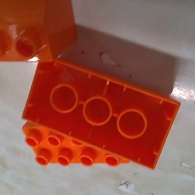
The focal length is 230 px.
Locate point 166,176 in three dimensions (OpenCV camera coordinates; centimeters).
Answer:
(4.4, 5.0, 14.6)

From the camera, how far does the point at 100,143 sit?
10.3cm

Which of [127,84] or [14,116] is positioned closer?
[127,84]

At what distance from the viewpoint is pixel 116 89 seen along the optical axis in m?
0.10

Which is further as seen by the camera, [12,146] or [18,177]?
[18,177]

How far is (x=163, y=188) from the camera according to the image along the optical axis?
0.502 feet

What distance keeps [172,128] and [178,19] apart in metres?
0.06

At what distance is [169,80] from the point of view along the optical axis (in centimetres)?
11.1

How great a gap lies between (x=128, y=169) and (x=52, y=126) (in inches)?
2.83

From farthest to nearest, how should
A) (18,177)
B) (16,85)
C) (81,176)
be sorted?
(18,177) > (81,176) > (16,85)

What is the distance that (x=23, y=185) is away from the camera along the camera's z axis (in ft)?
0.66

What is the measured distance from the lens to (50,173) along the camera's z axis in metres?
0.18

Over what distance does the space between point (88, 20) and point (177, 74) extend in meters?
0.05

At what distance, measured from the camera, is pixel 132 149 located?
0.333ft

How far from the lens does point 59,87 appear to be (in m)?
0.10

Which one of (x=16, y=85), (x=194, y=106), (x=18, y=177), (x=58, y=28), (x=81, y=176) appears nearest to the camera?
(x=58, y=28)

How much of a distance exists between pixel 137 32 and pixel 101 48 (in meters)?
0.02

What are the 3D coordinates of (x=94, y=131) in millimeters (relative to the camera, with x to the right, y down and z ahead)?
(-1, 15, 104)

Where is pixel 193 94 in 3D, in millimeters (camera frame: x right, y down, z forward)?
(47, -2, 111)

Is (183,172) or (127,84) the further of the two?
(183,172)

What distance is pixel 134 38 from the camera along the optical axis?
0.10m

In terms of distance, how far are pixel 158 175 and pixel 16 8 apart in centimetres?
12.6

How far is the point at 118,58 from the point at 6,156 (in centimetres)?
12.8
